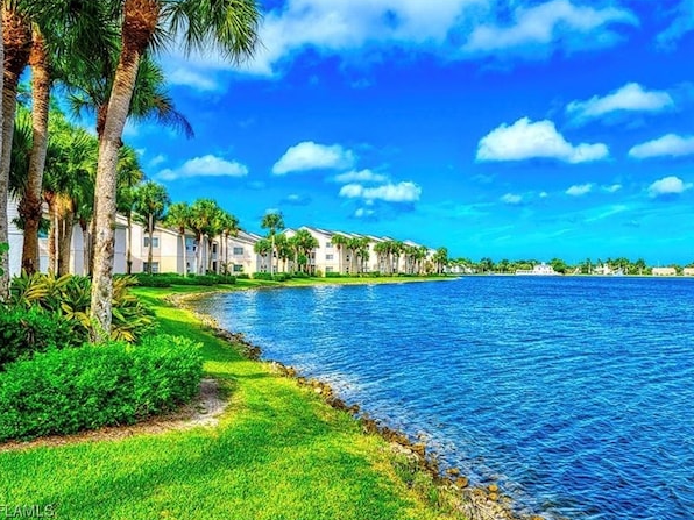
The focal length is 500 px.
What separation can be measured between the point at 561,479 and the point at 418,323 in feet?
80.0

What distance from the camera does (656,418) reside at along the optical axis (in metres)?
13.4

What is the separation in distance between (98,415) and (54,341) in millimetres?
2676

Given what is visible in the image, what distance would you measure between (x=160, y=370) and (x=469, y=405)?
8788 millimetres

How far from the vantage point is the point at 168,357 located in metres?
8.94

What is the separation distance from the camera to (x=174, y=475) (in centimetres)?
658

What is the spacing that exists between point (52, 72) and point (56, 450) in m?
11.5

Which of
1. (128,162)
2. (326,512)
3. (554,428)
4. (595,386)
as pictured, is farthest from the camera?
(128,162)

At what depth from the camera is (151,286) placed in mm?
52951

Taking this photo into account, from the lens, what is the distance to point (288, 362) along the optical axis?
19.2m

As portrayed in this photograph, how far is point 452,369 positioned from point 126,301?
39.6 feet

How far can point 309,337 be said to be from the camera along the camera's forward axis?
25.8 m

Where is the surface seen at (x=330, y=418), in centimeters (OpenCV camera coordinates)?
(-37, 347, 1088)

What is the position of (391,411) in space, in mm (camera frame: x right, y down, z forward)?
(1173, 3975, 13078)

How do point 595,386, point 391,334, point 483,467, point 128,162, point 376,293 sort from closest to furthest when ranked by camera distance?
point 483,467 → point 595,386 → point 391,334 → point 128,162 → point 376,293

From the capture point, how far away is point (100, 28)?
11.8m

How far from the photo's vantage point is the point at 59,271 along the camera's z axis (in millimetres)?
28593

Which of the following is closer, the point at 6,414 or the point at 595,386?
the point at 6,414

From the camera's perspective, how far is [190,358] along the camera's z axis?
9.69m

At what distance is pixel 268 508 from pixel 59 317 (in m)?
6.77

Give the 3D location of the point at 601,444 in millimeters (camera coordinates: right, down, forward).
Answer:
(5706, 4158, 11251)

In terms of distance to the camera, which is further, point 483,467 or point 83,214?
point 83,214

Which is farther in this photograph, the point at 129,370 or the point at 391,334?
the point at 391,334
